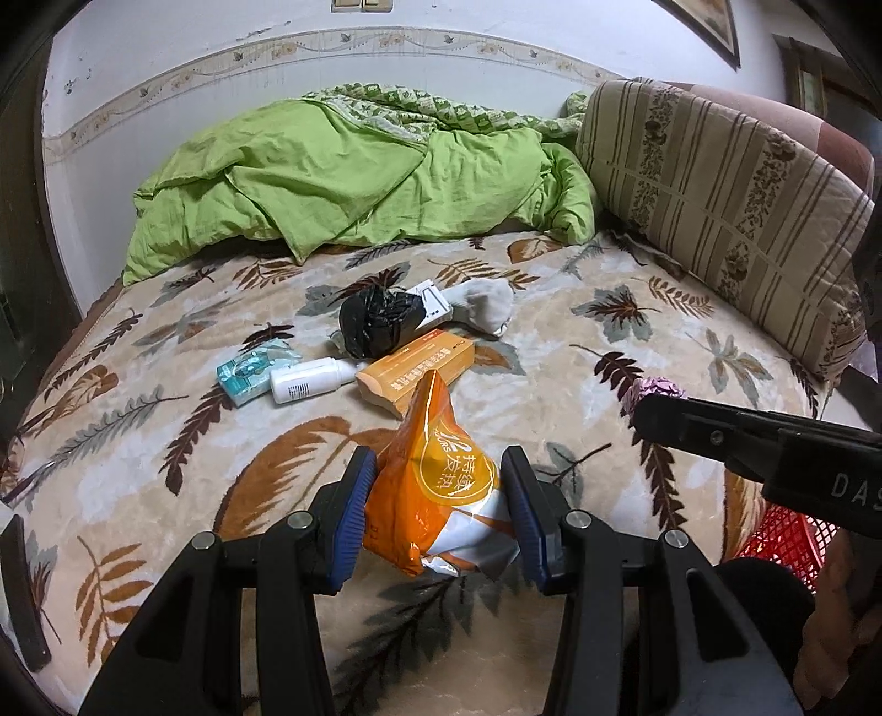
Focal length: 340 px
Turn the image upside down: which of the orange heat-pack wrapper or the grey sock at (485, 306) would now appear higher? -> The orange heat-pack wrapper.
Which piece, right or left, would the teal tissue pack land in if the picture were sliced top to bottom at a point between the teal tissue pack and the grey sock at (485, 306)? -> Left.
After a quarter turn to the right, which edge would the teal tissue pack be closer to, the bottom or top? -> Top.
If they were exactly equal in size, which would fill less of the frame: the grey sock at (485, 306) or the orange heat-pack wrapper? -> The grey sock.
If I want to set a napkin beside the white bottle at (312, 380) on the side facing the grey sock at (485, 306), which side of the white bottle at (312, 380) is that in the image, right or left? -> Right.
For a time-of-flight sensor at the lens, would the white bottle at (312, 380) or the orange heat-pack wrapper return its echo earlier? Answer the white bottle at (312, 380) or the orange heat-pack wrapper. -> The orange heat-pack wrapper.
